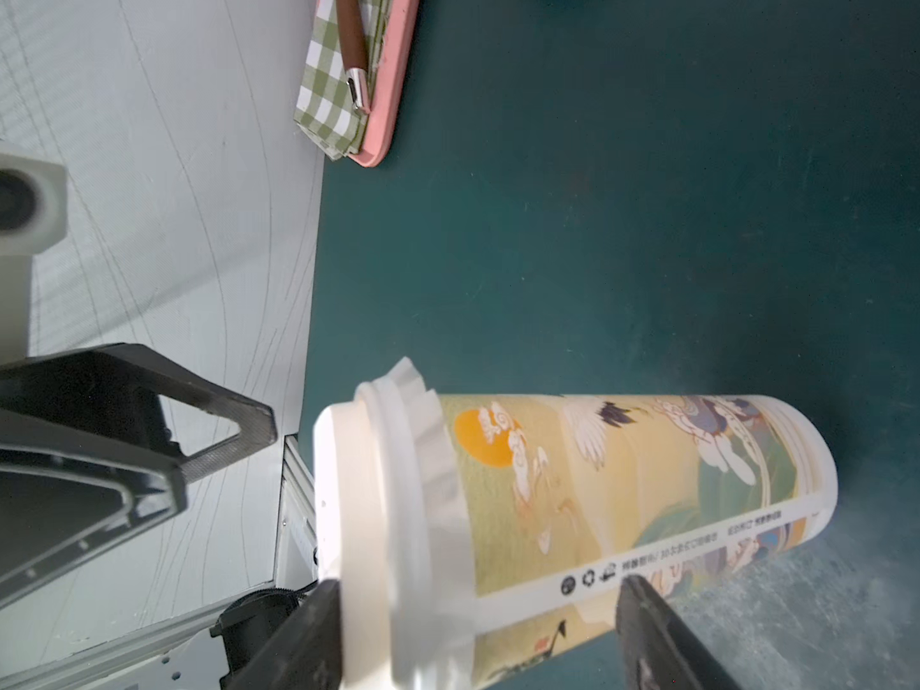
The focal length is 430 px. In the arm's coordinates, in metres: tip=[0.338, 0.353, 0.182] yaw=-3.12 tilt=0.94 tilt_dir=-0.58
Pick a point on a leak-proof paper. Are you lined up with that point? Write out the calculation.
Leak-proof paper: pixel (444, 463)
Spot straight below the gripper: (470, 608)
Gap right in the picture ~ -0.001 m
Gap up in the picture ~ 0.030 m
Picture right, in the arm's axes = (cos(yaw), sin(yaw)) = (cos(-3.12), sin(-3.12)) = (-1.000, -0.022)
Picture up, in the arm's axes = (-sin(yaw), cos(yaw)) = (0.022, -1.000)
Move = gap right * picture right + gap up * picture up = -0.001 * (-1.000, -0.022) + 0.030 * (0.022, -1.000) = (0.002, -0.030) m
Target = tip + move = (0.338, 0.353) + (0.002, -0.030) = (0.340, 0.323) m
Length of the move = sqrt(0.002**2 + (-0.030)**2) = 0.030 m
Lined up (within 0.02 m)? 0.030 >= 0.02, so no
